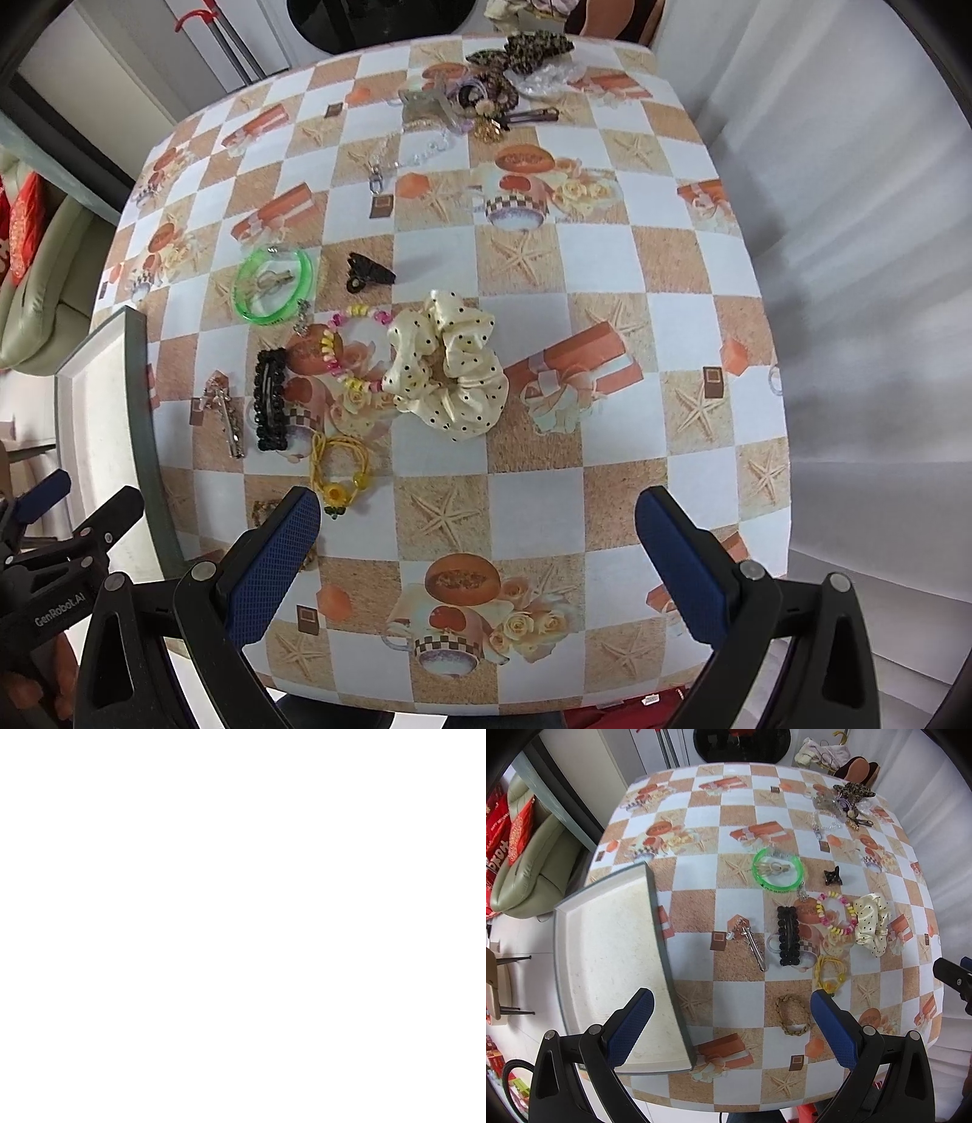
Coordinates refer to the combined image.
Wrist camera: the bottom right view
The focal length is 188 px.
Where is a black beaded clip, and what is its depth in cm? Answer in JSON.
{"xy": [787, 936], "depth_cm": 23.9}
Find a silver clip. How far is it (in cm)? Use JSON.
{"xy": [753, 942], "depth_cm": 24.1}
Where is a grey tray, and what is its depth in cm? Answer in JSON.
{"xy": [613, 959], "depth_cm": 24.0}
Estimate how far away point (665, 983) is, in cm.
20.2
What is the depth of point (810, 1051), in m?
0.212
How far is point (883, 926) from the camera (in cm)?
21.5
